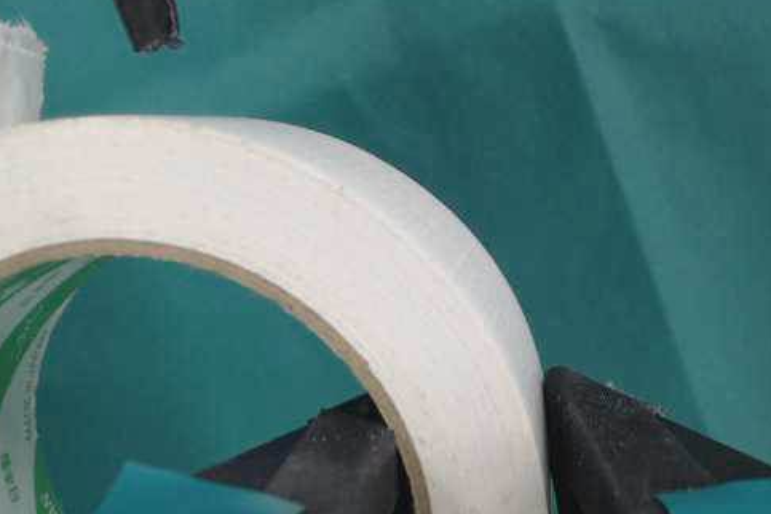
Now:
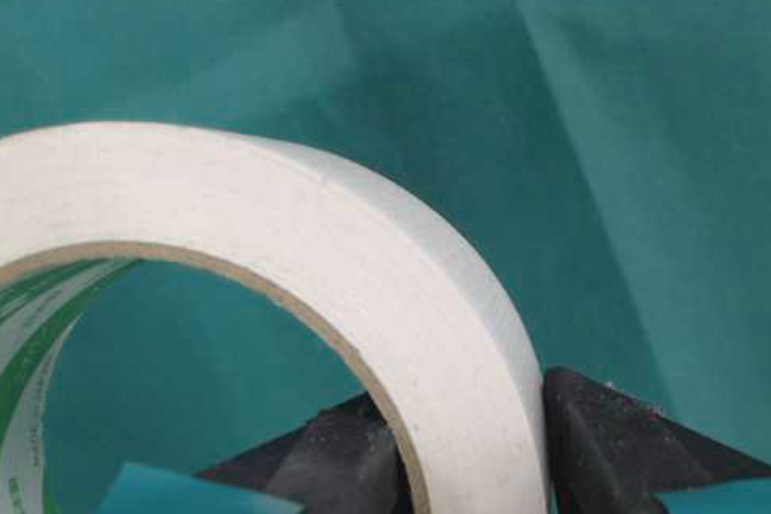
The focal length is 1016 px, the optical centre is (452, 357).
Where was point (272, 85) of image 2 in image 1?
[303, 74]
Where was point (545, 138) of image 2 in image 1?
[576, 135]
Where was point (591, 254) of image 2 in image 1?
[620, 252]
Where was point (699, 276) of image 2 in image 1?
[727, 277]
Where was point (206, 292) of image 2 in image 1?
hidden
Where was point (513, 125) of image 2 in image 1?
[544, 121]
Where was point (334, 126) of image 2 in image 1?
[365, 118]
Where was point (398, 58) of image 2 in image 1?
[431, 51]
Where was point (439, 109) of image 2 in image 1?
[471, 103]
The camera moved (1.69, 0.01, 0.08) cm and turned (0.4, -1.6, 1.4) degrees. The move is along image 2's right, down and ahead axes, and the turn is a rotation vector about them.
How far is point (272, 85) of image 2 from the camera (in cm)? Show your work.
Same point in image 1: (303, 74)
Lens distortion: small
Corrected for the turn = (303, 74) rotated by (-0.4, 1.6, -1.4) degrees = (325, 86)
Shift in x = 325 - 272 = 53 px
Pixels from centre = 325 - 452 = -127 px
Depth = (focal length * move right - pixels from centre * move ahead) / shift = (1016 * 1.69 - (-127) * 0.08) / 53 = (1717.04 - (-10.16)) / 53 = 1727.2 / 53 = 32.6 cm
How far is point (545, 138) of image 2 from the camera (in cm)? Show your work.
Same point in image 1: (576, 135)
Lens distortion: small
Corrected for the turn = (576, 135) rotated by (-0.4, 1.6, -1.4) degrees = (599, 138)
Shift in x = 599 - 545 = 54 px
Pixels from centre = 599 - 452 = 147 px
Depth = (focal length * move right - pixels from centre * move ahead) / shift = (1016 * 1.69 - 147 * 0.08) / 54 = (1717.04 - 11.76) / 54 = 1705.28 / 54 = 31.6 cm
